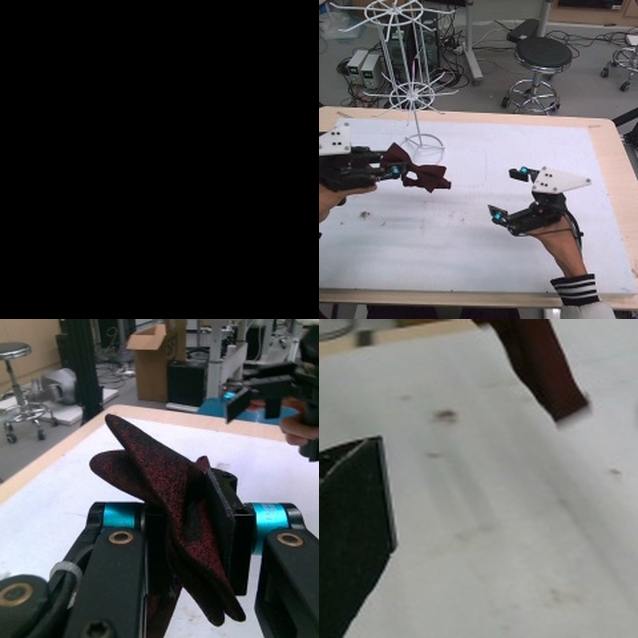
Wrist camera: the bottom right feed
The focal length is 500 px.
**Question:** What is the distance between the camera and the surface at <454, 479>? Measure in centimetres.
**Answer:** 36.3 centimetres

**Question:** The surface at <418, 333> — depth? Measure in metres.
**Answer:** 0.598 metres

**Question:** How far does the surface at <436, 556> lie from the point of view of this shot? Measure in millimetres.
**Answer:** 306 millimetres

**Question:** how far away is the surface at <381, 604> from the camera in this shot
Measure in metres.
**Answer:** 0.283 metres

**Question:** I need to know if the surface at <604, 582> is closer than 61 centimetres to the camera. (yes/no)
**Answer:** Yes

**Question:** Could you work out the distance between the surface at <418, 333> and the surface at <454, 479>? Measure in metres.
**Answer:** 0.297 metres

